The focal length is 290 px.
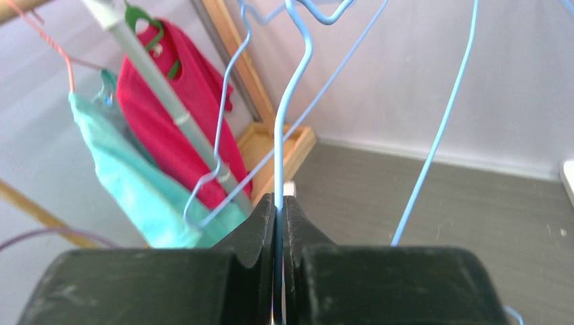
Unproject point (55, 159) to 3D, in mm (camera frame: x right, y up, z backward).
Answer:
(-448, 13, -569)

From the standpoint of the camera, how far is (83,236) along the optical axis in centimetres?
49.0

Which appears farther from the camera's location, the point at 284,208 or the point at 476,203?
the point at 476,203

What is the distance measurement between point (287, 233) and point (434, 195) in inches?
22.96

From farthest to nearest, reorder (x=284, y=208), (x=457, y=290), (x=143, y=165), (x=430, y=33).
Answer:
(x=430, y=33)
(x=143, y=165)
(x=284, y=208)
(x=457, y=290)

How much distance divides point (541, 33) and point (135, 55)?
1.808ft

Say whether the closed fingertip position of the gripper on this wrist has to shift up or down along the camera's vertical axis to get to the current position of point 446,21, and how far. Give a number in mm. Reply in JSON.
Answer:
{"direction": "up", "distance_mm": 256}

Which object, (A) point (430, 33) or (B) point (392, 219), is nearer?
(A) point (430, 33)

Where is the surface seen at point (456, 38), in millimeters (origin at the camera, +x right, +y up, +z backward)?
(289, 214, -484)

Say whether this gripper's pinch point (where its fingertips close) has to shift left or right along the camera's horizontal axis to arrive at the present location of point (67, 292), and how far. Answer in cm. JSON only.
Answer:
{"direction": "left", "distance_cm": 2.0}

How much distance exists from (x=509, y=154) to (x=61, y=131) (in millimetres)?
881

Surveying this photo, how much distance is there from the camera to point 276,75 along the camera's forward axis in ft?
2.565

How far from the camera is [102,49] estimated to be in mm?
588

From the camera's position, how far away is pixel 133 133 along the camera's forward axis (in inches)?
16.72

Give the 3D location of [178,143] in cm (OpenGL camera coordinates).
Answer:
(-16.3, 3.5, -45.4)

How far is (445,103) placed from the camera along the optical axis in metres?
0.573

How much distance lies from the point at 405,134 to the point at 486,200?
8.58 inches

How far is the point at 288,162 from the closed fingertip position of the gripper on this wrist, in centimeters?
61.4

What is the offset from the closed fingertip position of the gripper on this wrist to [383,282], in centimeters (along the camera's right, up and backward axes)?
(1.4, 0.5, 11.7)

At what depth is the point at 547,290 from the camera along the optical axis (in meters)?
0.417

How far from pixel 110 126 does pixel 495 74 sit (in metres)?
0.609

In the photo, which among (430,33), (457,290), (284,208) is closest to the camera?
(457,290)

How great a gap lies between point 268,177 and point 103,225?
1.344 ft

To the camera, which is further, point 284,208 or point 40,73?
point 40,73

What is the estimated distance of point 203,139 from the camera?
41.1cm

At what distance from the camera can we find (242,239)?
0.285 ft

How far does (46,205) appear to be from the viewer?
0.571 m
